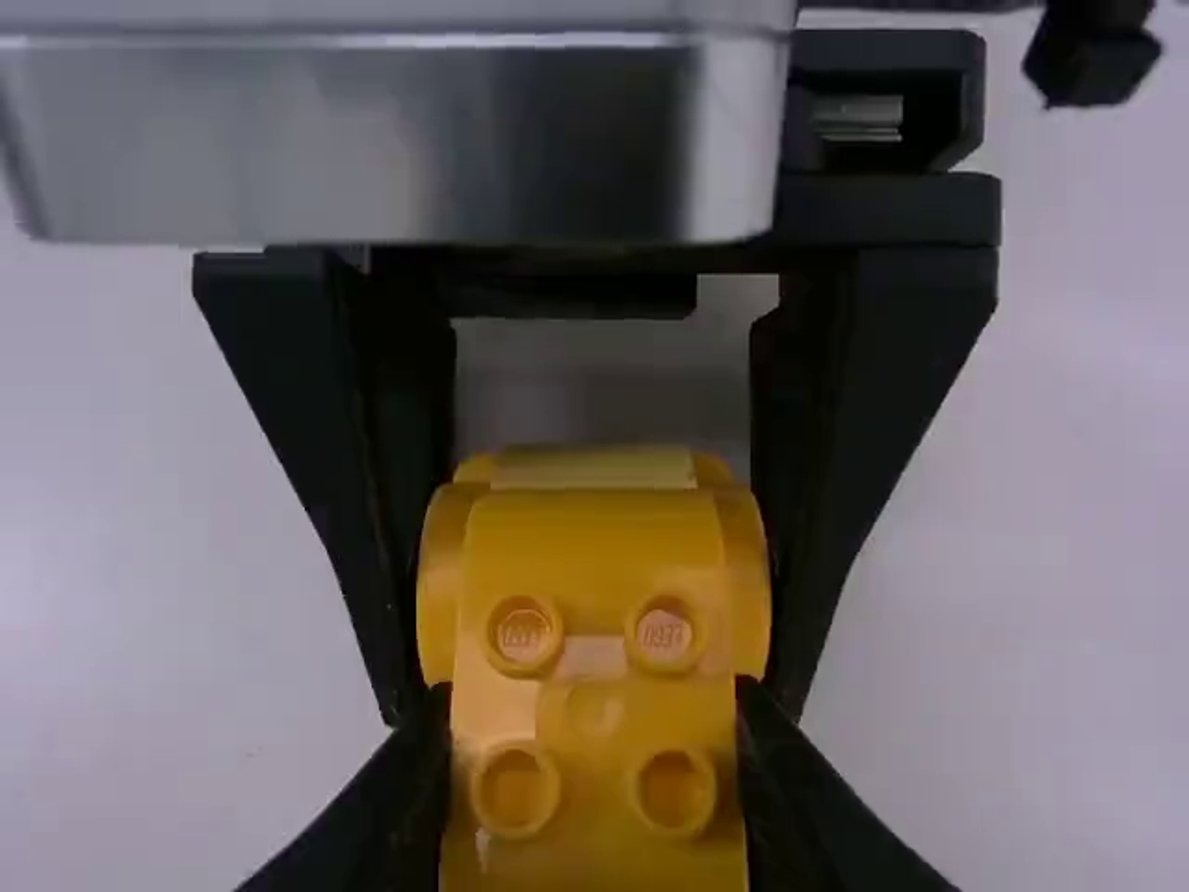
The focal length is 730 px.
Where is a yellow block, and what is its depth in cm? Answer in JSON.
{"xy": [591, 584], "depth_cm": 8.3}
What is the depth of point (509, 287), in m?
0.126
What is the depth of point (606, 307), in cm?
13.1
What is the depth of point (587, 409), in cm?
15.6
